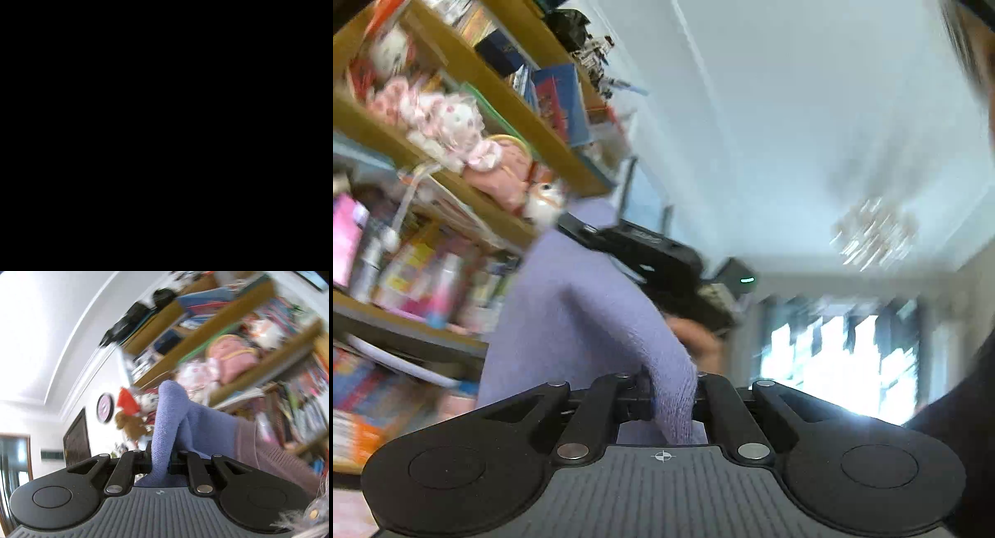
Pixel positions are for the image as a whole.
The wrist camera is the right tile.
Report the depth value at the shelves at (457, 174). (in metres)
The depth is 0.469 metres.
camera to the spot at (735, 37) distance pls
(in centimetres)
126.3 centimetres or so.
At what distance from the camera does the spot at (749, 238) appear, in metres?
That's 3.060 metres.
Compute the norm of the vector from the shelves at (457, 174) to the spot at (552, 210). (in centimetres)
Somewhere around 27.1 centimetres.
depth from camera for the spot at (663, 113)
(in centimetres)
The camera is 187.1 centimetres from the spot at (663, 113).
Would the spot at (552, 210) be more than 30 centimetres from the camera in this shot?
Yes.
